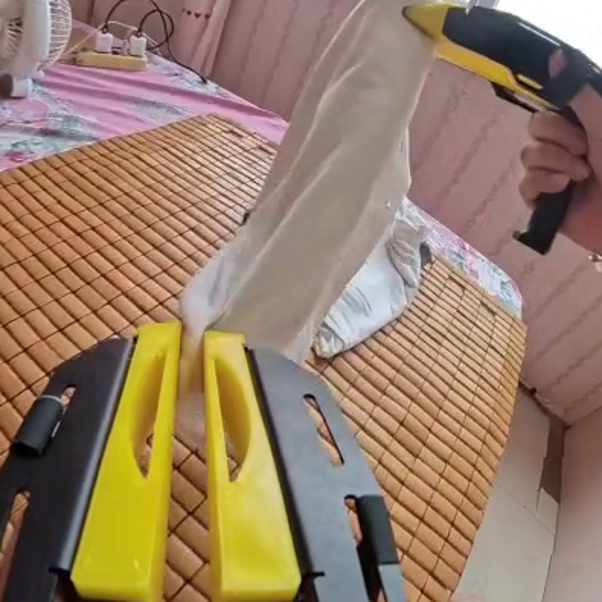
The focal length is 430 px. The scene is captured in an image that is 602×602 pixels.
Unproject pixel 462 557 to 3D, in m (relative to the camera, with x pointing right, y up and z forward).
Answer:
(0.224, -0.320, 0.487)

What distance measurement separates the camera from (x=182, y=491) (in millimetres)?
390

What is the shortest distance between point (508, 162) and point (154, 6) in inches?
63.57

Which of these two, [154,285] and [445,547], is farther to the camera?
[154,285]

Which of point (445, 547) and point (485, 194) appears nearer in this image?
point (445, 547)

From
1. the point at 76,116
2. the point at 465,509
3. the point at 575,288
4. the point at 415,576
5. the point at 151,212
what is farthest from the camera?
the point at 575,288

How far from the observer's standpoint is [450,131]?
5.123ft

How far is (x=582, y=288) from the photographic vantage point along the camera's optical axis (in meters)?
1.580

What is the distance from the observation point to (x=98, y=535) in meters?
0.059

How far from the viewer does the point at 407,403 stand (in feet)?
2.053

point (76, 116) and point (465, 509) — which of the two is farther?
point (76, 116)

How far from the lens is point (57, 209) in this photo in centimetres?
60.5

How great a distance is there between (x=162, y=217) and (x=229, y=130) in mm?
446

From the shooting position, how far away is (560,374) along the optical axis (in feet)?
5.840

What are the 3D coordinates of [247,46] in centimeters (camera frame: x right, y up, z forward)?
(-18.5, 111.5, 170.3)

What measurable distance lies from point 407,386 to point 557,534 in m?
1.323

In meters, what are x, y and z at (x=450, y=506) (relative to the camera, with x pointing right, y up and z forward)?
(0.212, -0.268, 0.532)

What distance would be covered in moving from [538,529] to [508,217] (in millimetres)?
1157

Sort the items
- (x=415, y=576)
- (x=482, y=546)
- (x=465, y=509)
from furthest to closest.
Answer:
(x=482, y=546)
(x=465, y=509)
(x=415, y=576)

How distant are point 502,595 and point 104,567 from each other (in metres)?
1.529

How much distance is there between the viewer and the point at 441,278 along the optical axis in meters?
0.920

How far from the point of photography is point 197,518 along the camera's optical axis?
1.248ft

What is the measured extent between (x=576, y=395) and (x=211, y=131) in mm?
1875
